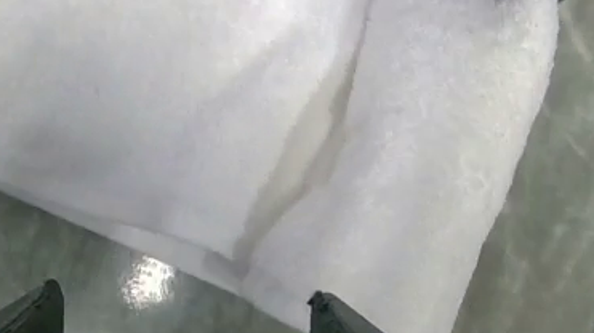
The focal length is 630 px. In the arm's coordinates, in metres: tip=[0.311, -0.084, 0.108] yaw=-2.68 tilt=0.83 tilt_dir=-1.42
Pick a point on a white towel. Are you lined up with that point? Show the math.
White towel: at (119, 32)
Going straight down, the gripper lands at: (113, 248)
Error right in the picture ≈ 0.002 m
Error up in the picture ≈ 0.082 m
Picture right, in the arm's axes = (cos(yaw), sin(yaw)) = (cos(-2.68), sin(-2.68)) = (-0.895, -0.445)
Picture up, in the arm's axes = (-sin(yaw), cos(yaw)) = (0.445, -0.895)
Move = error right × picture right + error up × picture up = 0.002 × (-0.895, -0.445) + 0.082 × (0.445, -0.895) = (0.035, -0.074) m
Target = tip + move = (0.311, -0.084) + (0.035, -0.074) = (0.346, -0.158) m
Distance to move = √(0.035² + (-0.074)²) = 0.082 m
Lined up (within 0.02 m)? 0.082 ≥ 0.02, so no
